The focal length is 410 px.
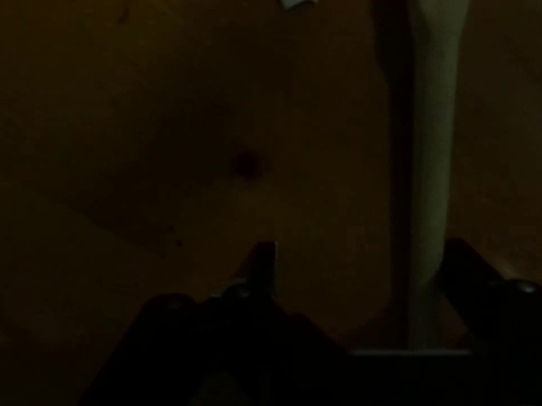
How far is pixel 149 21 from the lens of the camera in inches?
4.97

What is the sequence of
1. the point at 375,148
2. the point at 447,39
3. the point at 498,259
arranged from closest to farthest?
1. the point at 447,39
2. the point at 375,148
3. the point at 498,259

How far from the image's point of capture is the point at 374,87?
13.6cm

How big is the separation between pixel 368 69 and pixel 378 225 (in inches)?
2.29

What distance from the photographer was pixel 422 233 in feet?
0.50

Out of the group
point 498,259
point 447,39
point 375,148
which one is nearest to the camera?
point 447,39

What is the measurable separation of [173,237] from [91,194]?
32mm

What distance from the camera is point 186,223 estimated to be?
156 millimetres

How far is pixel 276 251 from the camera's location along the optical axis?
0.527ft

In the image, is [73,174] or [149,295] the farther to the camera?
[149,295]

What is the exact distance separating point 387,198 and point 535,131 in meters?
0.06

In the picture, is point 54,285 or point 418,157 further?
point 54,285

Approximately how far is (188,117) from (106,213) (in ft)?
0.16

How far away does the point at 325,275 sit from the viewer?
0.549 ft

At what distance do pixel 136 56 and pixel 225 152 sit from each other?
0.04m

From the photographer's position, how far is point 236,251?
6.35 inches

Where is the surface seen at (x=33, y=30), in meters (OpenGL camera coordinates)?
(-0.071, 0.052, -0.127)

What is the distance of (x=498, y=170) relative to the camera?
14.8 centimetres

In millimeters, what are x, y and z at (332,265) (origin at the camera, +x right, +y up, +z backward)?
(25, -25, -165)

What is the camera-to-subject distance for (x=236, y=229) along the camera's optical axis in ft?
0.52

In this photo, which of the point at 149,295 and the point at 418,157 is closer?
the point at 418,157

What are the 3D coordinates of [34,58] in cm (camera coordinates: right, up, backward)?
(-7.2, 4.4, -13.0)
